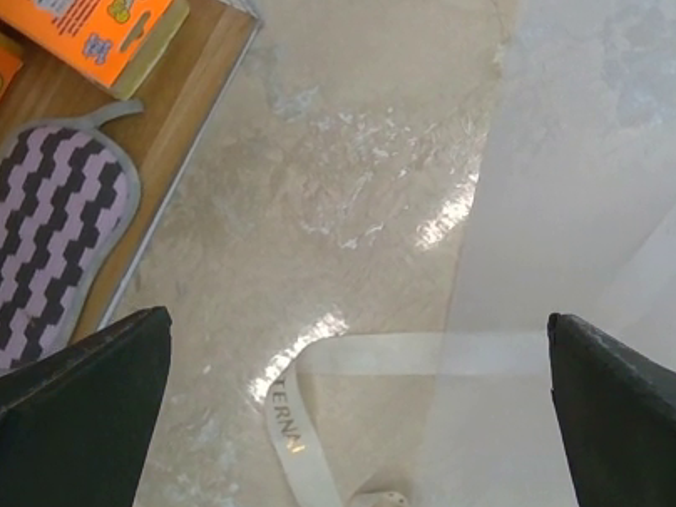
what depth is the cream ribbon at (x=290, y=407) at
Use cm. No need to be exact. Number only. 38
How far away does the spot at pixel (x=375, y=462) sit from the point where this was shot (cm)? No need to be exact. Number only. 39
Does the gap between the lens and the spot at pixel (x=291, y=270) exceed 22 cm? Yes.
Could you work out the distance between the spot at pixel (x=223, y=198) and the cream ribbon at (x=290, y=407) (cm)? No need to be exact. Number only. 13
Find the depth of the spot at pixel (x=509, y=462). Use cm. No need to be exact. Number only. 38
